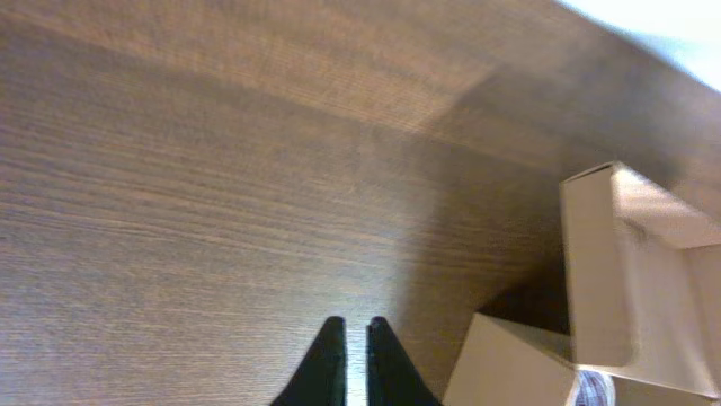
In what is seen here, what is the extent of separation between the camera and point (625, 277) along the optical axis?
0.769 ft

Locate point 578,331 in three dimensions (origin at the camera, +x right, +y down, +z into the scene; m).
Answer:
(0.147, 0.086, 0.246)

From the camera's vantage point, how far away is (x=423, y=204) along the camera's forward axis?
0.951 feet

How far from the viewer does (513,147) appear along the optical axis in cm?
31.7

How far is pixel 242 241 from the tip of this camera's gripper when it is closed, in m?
0.165

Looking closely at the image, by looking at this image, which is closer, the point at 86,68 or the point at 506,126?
the point at 86,68

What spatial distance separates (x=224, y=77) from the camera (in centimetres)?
22.5

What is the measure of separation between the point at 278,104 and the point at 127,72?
0.086 meters

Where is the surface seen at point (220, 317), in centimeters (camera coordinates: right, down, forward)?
(-9.4, 7.5, 24.1)

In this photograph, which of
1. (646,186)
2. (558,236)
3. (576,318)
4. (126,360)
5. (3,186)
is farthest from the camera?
(558,236)

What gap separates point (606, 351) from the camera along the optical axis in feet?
0.758

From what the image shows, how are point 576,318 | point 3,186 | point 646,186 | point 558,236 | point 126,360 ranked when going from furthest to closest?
point 558,236 > point 646,186 > point 576,318 > point 126,360 > point 3,186

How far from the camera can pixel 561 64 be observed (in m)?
0.327

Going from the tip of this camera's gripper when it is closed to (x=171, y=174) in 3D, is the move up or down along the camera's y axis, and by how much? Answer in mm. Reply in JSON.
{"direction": "up", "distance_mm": 52}

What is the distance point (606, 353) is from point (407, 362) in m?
0.229

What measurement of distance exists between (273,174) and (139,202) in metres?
0.080

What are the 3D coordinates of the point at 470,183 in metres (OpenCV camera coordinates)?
(0.090, -0.017, 0.305)

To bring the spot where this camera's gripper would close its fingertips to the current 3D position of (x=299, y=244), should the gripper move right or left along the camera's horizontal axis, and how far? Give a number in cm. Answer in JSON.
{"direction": "left", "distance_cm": 4.3}

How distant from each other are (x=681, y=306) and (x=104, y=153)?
1.518 ft

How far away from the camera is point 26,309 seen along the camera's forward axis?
0.657ft

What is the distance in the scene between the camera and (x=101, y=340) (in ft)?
0.711

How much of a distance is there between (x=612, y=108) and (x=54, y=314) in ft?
1.563

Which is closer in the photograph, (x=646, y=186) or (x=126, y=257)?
(x=126, y=257)

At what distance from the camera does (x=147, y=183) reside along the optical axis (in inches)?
8.48

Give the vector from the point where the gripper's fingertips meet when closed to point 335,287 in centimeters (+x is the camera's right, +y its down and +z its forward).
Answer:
(-1.9, 2.7, 17.5)

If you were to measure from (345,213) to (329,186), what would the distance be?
0.076 feet
